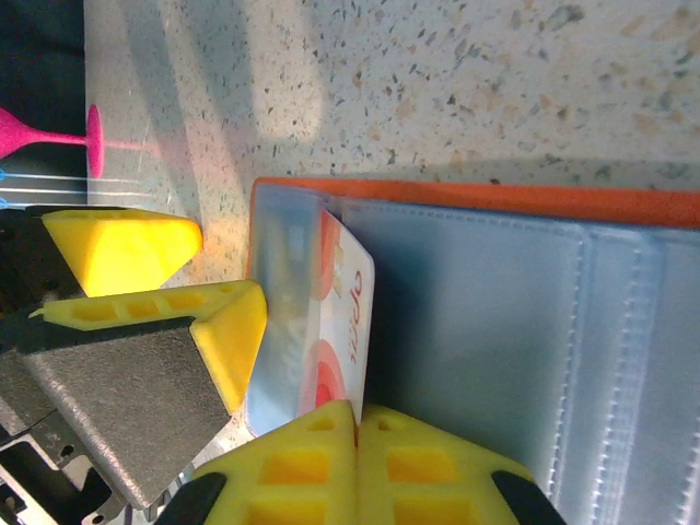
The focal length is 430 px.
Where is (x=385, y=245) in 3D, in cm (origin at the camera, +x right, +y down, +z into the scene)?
(0.8, -0.5, 10.2)

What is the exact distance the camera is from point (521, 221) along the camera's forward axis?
0.246ft

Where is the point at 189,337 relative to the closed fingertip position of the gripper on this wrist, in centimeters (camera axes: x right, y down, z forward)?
(-4.3, -1.6, 1.8)

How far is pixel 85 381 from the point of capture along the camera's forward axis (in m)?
0.098

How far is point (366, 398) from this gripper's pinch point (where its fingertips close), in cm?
1.6

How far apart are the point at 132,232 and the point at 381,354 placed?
0.141 metres

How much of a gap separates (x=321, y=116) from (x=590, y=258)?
0.086 m

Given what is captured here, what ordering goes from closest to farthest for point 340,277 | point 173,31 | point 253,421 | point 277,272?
point 340,277, point 277,272, point 253,421, point 173,31

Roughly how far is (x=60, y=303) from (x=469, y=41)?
0.384ft

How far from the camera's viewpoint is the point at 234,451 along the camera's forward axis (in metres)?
0.070

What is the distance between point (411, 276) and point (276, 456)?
46mm

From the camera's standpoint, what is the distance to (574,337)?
68 millimetres

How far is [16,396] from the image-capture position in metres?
0.096

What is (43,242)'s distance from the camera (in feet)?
0.570

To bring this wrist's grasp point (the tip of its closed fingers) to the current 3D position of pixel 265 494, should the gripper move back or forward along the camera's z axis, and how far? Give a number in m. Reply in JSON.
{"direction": "back", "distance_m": 0.034}

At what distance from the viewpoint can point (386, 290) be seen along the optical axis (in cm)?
10.1

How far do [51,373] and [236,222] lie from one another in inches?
3.72

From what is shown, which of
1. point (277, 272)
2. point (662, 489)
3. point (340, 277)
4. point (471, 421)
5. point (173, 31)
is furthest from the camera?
point (173, 31)

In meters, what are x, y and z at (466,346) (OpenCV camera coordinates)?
(0.022, 0.016, 0.084)

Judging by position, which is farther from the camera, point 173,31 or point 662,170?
point 173,31

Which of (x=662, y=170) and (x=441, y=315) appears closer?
(x=662, y=170)

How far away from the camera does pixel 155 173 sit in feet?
0.882

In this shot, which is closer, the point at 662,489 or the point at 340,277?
the point at 662,489

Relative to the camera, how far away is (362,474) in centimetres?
6.3

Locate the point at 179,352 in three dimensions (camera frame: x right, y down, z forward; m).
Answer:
(-0.044, 0.022, 0.110)

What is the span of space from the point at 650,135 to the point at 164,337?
0.107 metres

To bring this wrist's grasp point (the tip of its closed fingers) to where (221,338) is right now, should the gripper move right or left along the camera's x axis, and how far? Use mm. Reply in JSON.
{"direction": "left", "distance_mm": 37}
